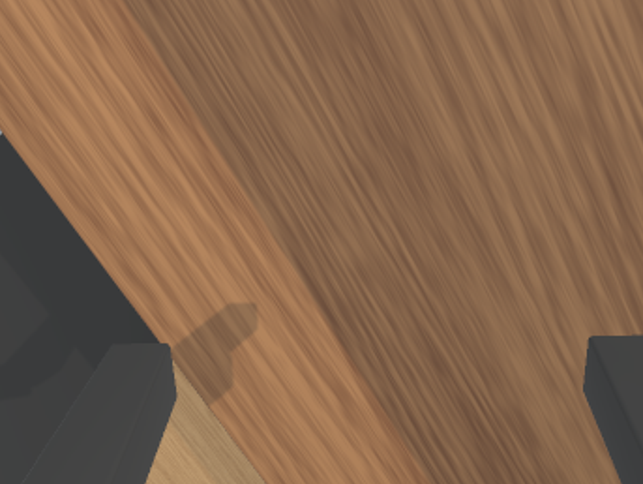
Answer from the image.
From where the picture was taken, the spot at pixel (x=177, y=57) is about 24.8cm away.
The depth at the spot at pixel (x=299, y=136) is 25.4cm.
Relative to the camera, the spot at pixel (x=274, y=336) sits at a depth of 29.9cm.
The 3D distance between the spot at pixel (x=274, y=336) and the spot at pixel (x=550, y=121) comes to 13.0cm.
